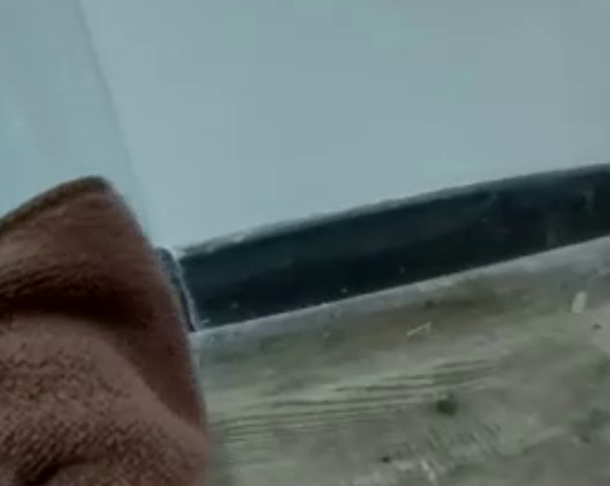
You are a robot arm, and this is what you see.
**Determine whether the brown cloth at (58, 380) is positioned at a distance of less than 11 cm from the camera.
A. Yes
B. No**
A.

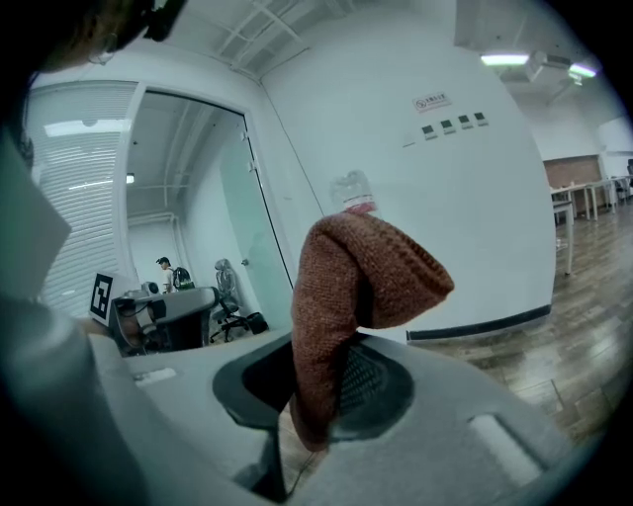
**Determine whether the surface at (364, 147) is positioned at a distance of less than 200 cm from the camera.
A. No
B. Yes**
B.

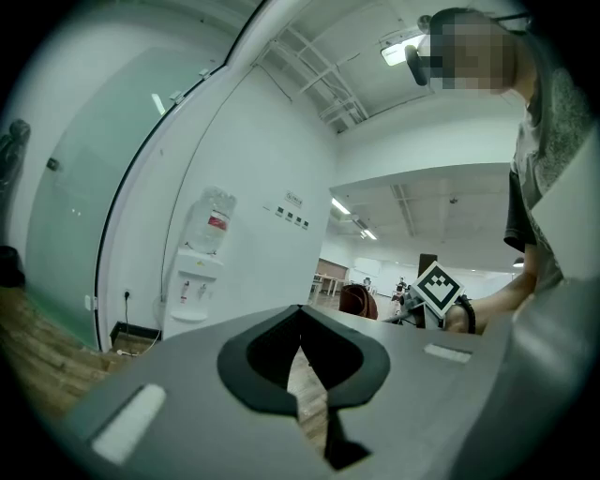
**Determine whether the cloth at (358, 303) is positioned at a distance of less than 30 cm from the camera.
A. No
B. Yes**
B.

